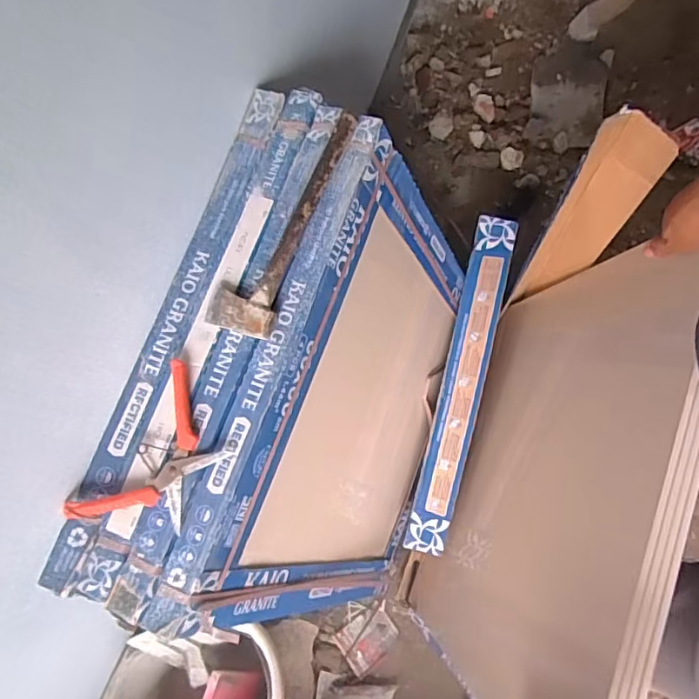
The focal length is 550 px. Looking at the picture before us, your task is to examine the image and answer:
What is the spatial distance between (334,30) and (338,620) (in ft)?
4.880

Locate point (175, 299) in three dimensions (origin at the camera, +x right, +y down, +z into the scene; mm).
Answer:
(-197, -56, 621)

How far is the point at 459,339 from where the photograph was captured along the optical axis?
95.5 centimetres

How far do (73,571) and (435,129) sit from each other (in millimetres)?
1090

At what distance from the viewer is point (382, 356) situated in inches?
41.42

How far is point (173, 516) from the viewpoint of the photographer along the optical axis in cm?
56.7

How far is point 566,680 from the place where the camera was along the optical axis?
83.7cm

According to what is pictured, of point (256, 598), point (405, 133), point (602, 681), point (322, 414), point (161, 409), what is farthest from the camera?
point (405, 133)

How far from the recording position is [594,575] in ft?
2.891

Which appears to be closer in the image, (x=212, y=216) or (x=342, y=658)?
(x=212, y=216)

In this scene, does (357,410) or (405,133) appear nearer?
(357,410)

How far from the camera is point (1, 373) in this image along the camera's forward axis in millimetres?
413

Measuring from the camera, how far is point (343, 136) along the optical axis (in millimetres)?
620

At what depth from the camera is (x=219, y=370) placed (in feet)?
1.968

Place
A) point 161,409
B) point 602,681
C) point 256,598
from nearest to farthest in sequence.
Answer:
1. point 161,409
2. point 256,598
3. point 602,681

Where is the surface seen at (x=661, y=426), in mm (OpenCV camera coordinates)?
(498, 123, 879)

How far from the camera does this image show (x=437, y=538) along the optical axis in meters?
0.924

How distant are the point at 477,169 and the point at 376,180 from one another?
0.618 meters

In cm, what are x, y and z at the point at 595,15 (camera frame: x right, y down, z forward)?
(49.3, -67.1, 110.4)

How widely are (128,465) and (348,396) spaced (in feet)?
1.698

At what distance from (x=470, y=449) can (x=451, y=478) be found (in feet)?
0.210

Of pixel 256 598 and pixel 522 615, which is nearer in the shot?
pixel 256 598

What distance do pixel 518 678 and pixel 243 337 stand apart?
69.7 cm
